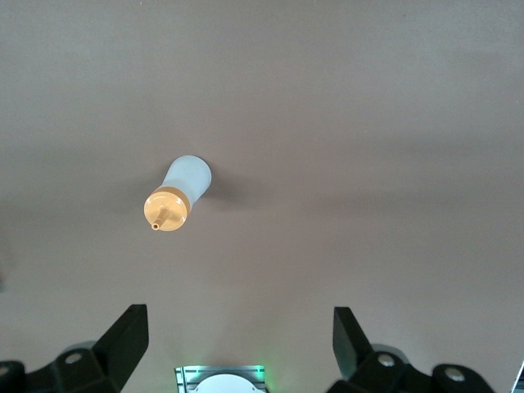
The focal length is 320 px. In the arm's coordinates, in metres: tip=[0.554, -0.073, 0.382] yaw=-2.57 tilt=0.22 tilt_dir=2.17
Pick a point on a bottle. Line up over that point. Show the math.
Bottle: pixel (168, 206)
Where the gripper would land: (253, 158)
Gap right in the image: about -0.102 m
Gap up in the image: about -0.025 m
Image right, in the arm's axes = (cos(yaw), sin(yaw)) = (cos(-2.57), sin(-2.57)) = (-0.841, -0.541)
Image up, in the arm's axes = (-sin(yaw), cos(yaw)) = (0.541, -0.841)
Move = gap right * image right + gap up * image up = -0.102 * (-0.841, -0.541) + (-0.025) * (0.541, -0.841) = (0.072, 0.076) m
Target = tip + move = (0.554, -0.073) + (0.072, 0.076) = (0.626, 0.003) m
Distance to move = sqrt(0.072^2 + 0.076^2) = 0.105 m
Lined up already (within 0.02 m)? 0.105 >= 0.02, so no
